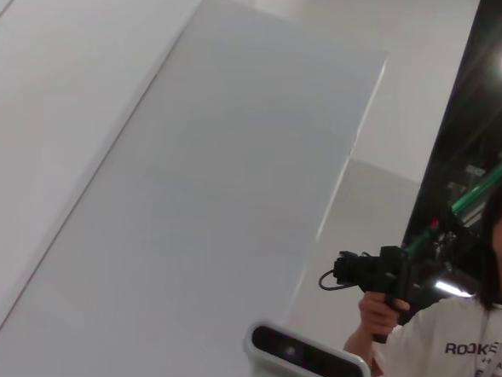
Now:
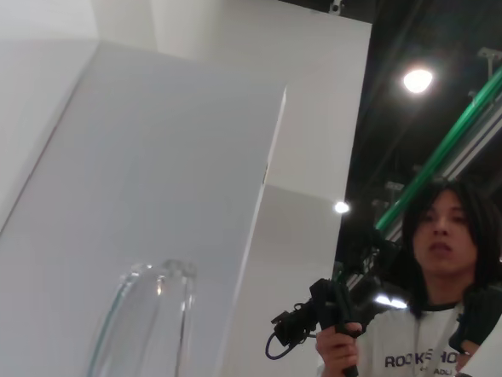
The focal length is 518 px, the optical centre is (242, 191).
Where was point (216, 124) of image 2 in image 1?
[309, 90]
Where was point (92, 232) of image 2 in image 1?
[180, 181]
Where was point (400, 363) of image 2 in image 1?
[461, 351]
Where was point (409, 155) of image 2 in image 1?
[497, 141]
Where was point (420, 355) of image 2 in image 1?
[484, 346]
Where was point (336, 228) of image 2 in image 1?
[410, 207]
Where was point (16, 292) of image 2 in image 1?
[107, 227]
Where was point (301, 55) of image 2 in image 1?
[399, 22]
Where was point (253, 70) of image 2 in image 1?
[346, 34]
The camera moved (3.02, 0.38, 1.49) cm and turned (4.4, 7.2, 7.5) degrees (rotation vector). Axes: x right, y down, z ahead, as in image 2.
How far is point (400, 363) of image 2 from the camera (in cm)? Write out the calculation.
Match in image 1: (461, 351)
Lens distortion: small
Corrected for the turn = (461, 351) rotated by (-4.4, -7.2, -7.5) degrees = (413, 362)
Parallax in x = 413 - 400 = 13 px
Pixels from centre = 413 - 242 = 171 px
Depth = (focal length × move right - pixels from centre × move ahead) / parallax = (518 × 3.02 - 171 × 1.49) / 13 = (1564.36 - 254.79) / 13 = 1309.57 / 13 = 100.7 cm
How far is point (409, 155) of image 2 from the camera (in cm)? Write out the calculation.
Match in image 1: (497, 141)
Lens distortion: small
Corrected for the turn = (497, 141) rotated by (-4.4, -7.2, -7.5) degrees = (414, 156)
Parallax in x = 414 - 409 = 5 px, too small to triangulate
Estimated depth ≈ 373.0 cm
